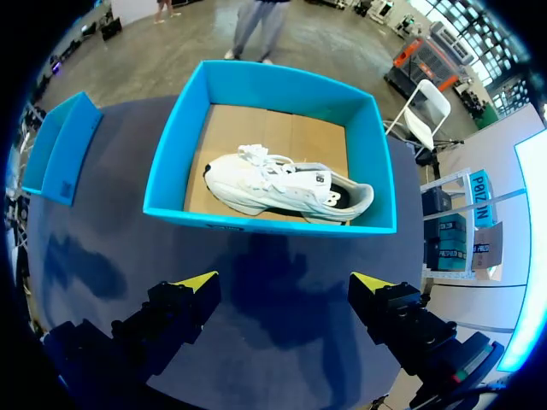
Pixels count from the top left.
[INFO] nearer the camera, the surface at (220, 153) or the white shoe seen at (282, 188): the white shoe seen at (282, 188)
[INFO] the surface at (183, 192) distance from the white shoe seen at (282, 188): 19.8 centimeters
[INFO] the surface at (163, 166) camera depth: 20.8 centimeters
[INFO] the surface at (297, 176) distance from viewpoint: 26.7 centimeters
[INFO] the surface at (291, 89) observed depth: 32.0 centimeters
